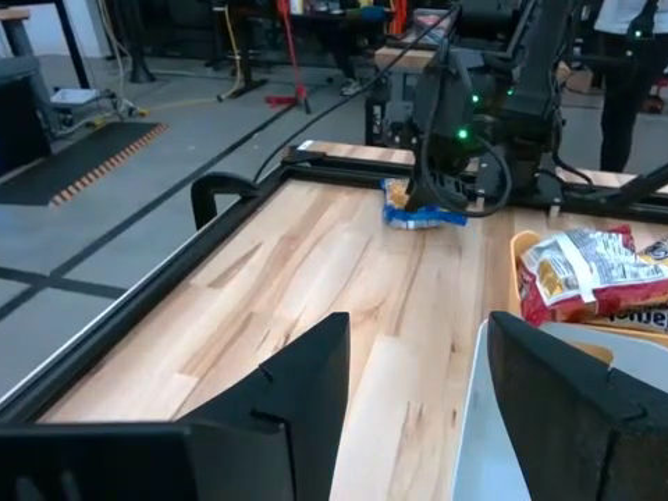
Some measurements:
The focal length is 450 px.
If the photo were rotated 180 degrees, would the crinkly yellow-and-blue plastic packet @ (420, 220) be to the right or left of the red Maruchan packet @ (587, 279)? right
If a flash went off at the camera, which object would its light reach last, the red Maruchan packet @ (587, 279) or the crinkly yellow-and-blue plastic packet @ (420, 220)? the crinkly yellow-and-blue plastic packet
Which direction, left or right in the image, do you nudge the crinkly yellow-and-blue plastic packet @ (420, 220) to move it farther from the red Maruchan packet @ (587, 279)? left
